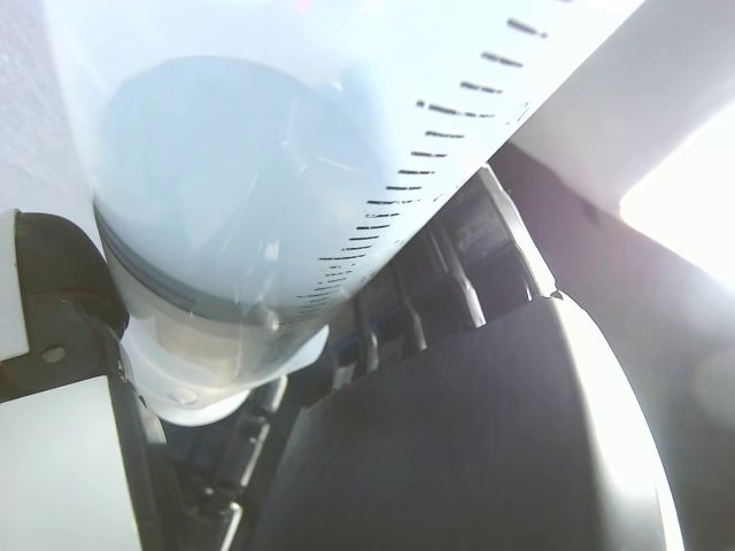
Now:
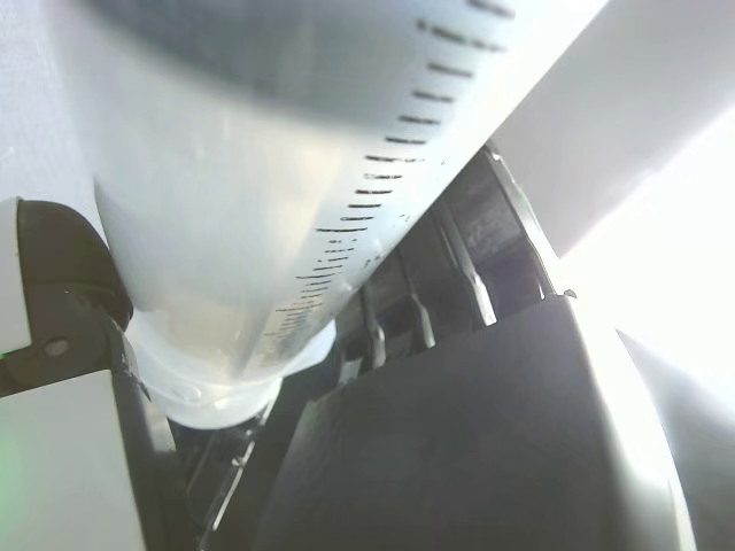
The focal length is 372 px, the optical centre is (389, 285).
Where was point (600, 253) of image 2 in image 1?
[677, 181]
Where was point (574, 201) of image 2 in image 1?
[648, 120]
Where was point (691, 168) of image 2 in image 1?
out of view
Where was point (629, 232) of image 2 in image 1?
[716, 154]
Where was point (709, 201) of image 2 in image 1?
out of view
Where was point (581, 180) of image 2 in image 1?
[658, 94]
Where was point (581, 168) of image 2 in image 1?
[658, 79]
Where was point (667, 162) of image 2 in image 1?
out of view
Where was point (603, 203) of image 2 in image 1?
[684, 121]
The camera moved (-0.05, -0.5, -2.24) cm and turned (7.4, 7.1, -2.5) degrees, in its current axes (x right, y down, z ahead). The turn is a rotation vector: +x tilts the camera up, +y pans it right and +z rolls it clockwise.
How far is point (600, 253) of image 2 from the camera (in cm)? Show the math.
Same point in image 1: (677, 181)
Lens distortion: small
With the camera's turn undone = (677, 181) rotated by (-7.4, -7.1, 2.5) degrees = (607, 248)
Parallax in x = 607 - 600 = 7 px, too small to triangulate
Depth ≈ 49.3 cm
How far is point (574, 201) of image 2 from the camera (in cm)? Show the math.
Same point in image 1: (648, 120)
Lens distortion: small
With the camera's turn undone = (648, 120) rotated by (-7.4, -7.1, 2.5) degrees = (581, 193)
Parallax in y = 193 - 201 = -8 px, too small to triangulate
Depth ≈ 46.9 cm
